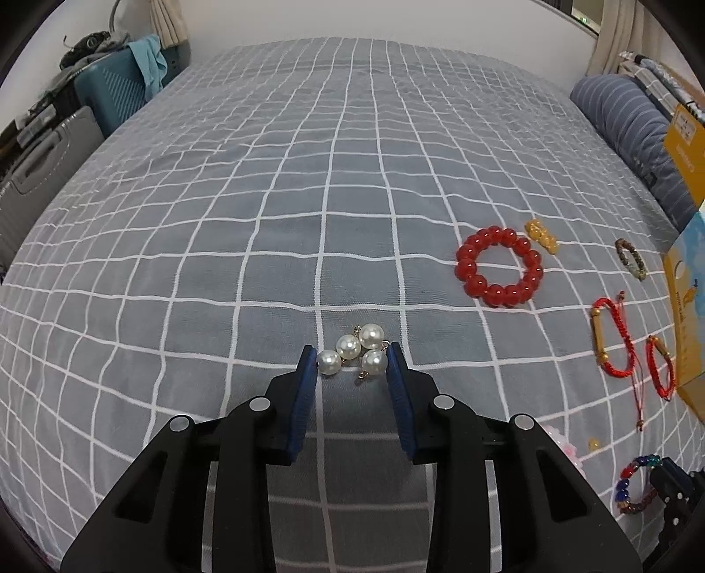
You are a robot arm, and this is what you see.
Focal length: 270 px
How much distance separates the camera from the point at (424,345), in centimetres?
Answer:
About 13.9 cm.
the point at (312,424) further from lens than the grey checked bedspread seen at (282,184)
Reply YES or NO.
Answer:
NO.
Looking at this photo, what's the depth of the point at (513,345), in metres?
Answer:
About 0.138 m.
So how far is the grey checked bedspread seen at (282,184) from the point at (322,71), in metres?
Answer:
About 0.538 m.
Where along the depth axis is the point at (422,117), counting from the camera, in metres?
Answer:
About 0.340 m.
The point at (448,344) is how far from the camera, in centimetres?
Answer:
About 13.9 cm.
